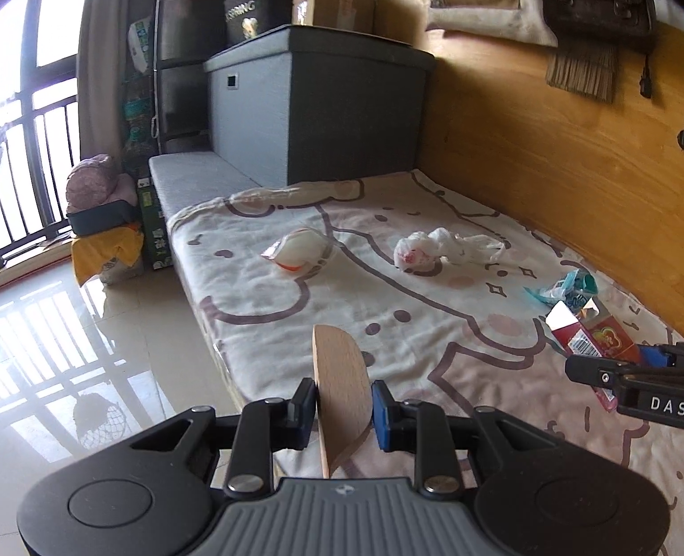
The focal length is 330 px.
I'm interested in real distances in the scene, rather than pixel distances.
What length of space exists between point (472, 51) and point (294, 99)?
0.413 meters

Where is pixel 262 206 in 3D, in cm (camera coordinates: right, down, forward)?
(-14.6, -13.3, 59.3)

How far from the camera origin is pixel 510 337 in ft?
1.165

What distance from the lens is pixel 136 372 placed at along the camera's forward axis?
2.969 feet

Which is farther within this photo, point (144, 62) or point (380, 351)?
point (144, 62)

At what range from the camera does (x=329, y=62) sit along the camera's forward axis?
541 mm

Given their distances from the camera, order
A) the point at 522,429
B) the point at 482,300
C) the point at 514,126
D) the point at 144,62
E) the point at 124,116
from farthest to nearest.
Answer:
the point at 124,116
the point at 144,62
the point at 514,126
the point at 482,300
the point at 522,429

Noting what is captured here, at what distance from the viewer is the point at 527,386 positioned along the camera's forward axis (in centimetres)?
29.2

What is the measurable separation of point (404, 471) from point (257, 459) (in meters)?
0.194

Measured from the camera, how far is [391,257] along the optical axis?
0.487 metres

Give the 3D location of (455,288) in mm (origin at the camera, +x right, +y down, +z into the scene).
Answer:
(154, 12, 432)

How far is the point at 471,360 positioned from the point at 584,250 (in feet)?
1.343

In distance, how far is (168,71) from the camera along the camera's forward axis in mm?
929

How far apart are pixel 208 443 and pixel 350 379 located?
0.079 meters

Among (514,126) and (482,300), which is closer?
(482,300)

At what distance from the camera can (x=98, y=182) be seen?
105.7cm

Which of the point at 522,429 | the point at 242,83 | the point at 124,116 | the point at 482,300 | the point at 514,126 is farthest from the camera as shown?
the point at 124,116

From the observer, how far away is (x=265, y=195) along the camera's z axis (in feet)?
1.987

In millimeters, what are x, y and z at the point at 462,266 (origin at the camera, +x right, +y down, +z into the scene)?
(184, -20, 485)

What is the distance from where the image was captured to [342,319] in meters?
0.361

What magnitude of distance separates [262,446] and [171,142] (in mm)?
1334

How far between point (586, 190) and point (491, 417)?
0.604m

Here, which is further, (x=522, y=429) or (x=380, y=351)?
(x=380, y=351)
